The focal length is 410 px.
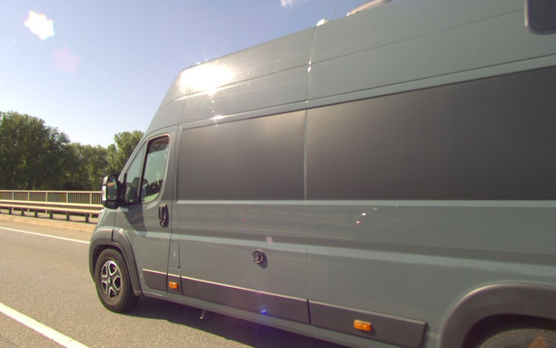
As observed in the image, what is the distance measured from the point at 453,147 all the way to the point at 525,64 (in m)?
0.53

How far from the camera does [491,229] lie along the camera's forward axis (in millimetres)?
2286

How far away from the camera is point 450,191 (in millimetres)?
2437

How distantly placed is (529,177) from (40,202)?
768 inches

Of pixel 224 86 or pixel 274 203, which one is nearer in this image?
pixel 274 203

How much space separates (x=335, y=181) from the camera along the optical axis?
2821 millimetres

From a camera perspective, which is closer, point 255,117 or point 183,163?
point 255,117

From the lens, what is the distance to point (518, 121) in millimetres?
2309

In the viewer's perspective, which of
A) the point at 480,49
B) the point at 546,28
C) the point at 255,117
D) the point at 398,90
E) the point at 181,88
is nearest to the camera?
the point at 546,28

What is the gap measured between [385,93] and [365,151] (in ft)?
1.26

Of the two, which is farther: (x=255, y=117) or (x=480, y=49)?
(x=255, y=117)

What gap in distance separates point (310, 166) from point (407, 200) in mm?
730

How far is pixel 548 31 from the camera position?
2240 mm

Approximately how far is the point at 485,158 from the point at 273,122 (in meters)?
1.45

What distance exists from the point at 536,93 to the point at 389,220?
0.99 metres

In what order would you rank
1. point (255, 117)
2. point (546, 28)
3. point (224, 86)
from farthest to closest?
point (224, 86) → point (255, 117) → point (546, 28)

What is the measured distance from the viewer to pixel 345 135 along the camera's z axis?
2.82 m

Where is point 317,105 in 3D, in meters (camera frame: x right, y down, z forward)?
(0.28, -0.48, 2.97)

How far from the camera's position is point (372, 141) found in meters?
2.71

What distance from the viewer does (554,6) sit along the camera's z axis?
2.26 m

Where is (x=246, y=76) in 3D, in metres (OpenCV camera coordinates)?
(-0.27, -0.80, 3.44)

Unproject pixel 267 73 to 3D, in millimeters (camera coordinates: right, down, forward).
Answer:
(-92, -799, 3329)

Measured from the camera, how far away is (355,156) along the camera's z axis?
2768 mm
